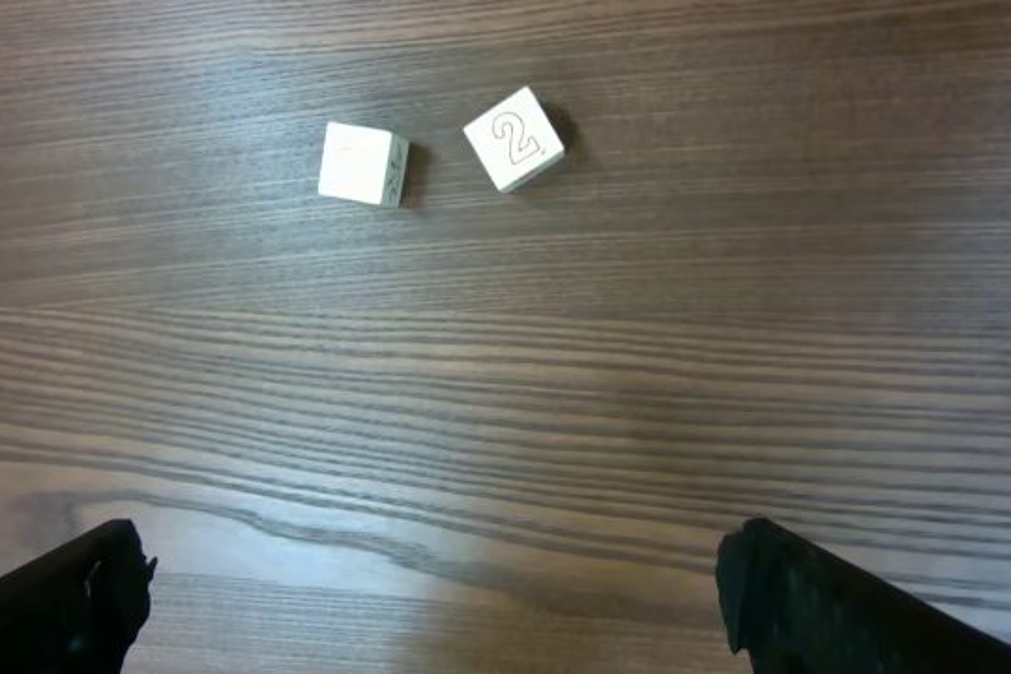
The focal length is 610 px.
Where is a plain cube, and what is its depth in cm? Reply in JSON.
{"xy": [510, 133], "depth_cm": 24.0}
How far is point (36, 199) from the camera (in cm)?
32.3
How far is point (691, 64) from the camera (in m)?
0.249
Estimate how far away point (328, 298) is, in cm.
29.8
